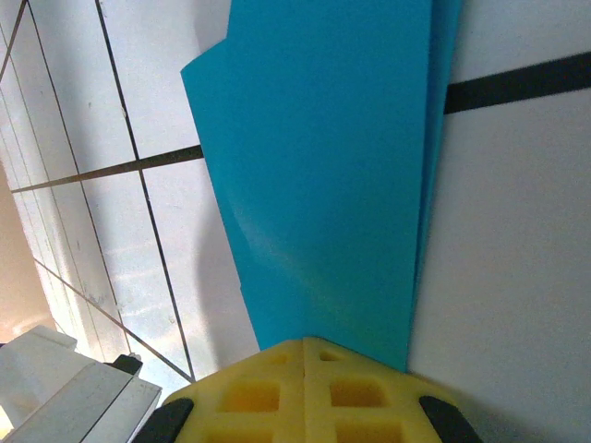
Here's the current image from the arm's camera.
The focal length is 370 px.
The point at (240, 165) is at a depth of 9 cm.
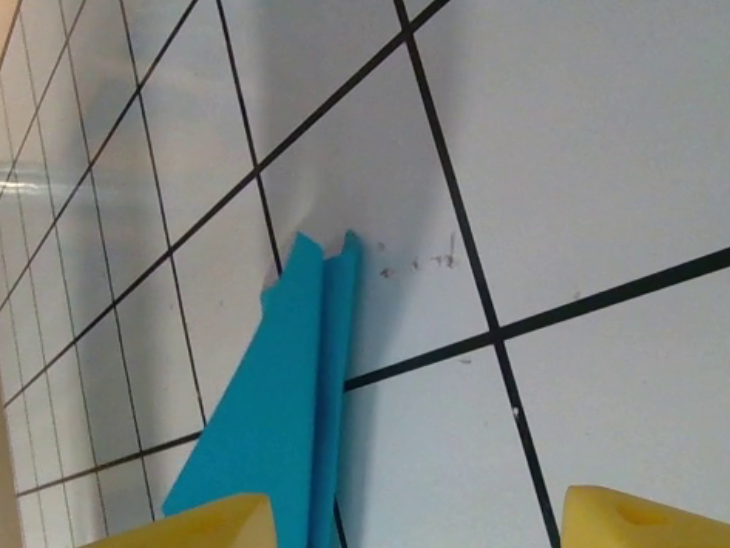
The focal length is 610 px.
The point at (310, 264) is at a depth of 23 cm.
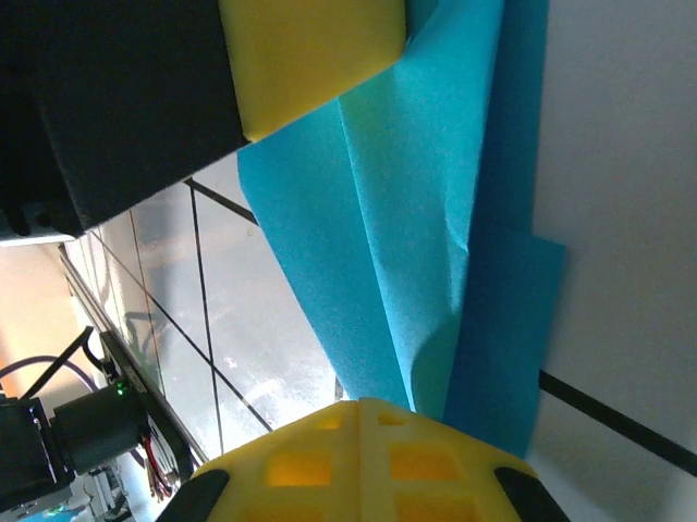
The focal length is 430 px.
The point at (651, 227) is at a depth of 6 cm.
